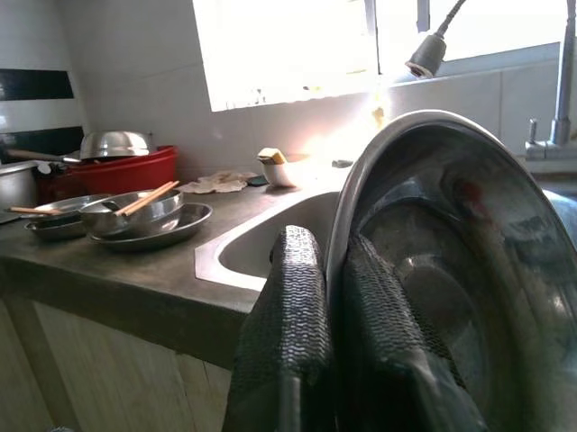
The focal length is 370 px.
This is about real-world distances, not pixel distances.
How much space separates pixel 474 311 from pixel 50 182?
1.090 meters

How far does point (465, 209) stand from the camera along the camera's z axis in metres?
0.176

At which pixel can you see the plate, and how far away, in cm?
(451,269), 17.5 cm

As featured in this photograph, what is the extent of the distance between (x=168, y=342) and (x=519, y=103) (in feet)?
2.165

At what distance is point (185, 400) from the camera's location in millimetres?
470

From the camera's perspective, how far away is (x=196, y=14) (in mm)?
927

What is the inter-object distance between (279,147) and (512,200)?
76.8cm

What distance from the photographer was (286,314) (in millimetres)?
62

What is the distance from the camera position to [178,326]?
385 mm

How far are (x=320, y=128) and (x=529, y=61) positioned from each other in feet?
1.349

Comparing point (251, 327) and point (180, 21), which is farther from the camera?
point (180, 21)

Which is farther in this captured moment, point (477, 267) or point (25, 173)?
point (25, 173)

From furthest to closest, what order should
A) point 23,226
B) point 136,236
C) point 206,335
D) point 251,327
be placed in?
1. point 23,226
2. point 136,236
3. point 206,335
4. point 251,327

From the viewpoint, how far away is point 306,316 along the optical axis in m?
0.062

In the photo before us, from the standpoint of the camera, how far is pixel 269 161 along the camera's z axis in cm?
78.6

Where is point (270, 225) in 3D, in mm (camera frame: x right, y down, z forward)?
(-31, 22, 601)

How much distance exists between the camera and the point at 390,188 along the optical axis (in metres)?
0.148

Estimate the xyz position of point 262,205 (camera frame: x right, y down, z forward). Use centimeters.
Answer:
(-5.0, -1.2, 68.2)
